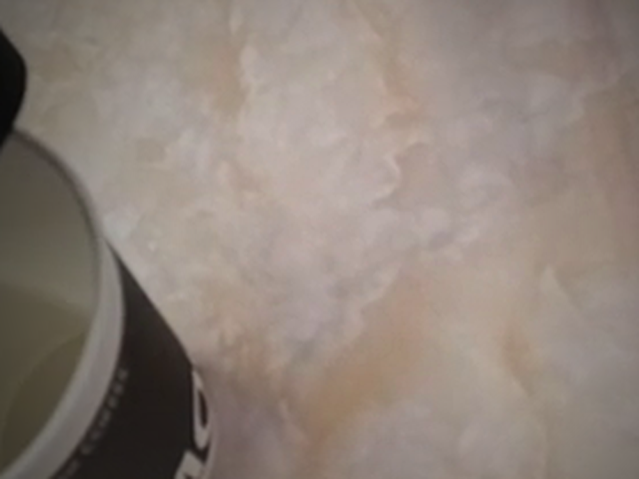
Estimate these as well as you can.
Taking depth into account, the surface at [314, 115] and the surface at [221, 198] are 37 millimetres apart.
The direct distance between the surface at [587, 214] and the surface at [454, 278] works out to 40 millimetres.
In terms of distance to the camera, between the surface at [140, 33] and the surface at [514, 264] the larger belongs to the surface at [140, 33].
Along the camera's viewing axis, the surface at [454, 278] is 313 millimetres out.
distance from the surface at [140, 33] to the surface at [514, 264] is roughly 146 millimetres
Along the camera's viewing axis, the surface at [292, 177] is 338 millimetres out.
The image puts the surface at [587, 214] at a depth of 311 millimetres.
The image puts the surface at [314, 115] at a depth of 344 millimetres.
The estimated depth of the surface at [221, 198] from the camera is 340 millimetres.
